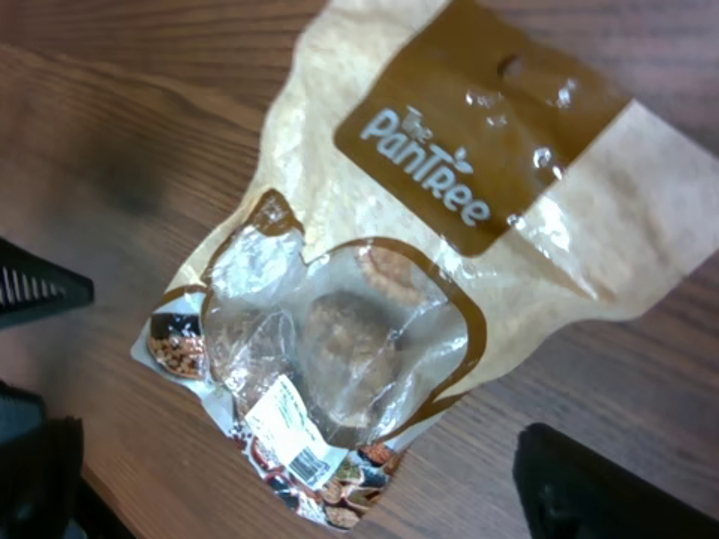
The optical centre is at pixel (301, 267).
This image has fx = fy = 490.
What is the camera-relative position of the label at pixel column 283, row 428, in millimetres, with the axes x right, y up, z forward?
(-8, -74, 223)
Please report the offset of the packet from the fingertips as a signed x, y, z triple in millimetres along the camera axes x right, y up, z forward.
(59, 55, 65)
